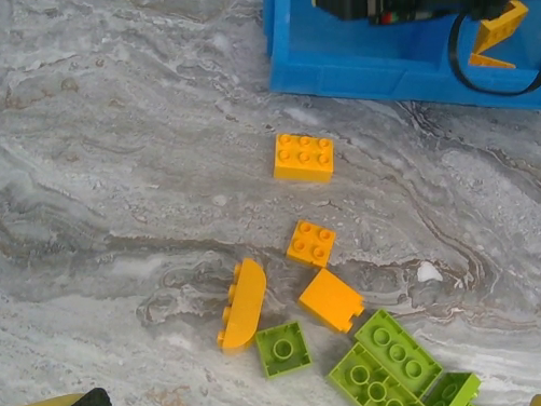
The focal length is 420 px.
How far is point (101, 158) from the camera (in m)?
0.338
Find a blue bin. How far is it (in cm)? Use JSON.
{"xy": [323, 55], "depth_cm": 34.2}
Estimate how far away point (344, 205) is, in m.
0.358
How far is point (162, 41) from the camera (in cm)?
39.2
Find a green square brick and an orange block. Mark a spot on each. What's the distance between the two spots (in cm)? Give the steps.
Green square brick: pixel (283, 350), depth ≈ 29.2 cm
Orange block: pixel (329, 298), depth ≈ 31.0 cm
Offset in the image plane ≈ 4.7 cm
Depth offset = 31.0 - 29.2 = 1.8 cm
Total distance = sqrt(offset in the image plane^2 + depth offset^2) = sqrt(4.7^2 + 1.8^2) = 5.0 cm
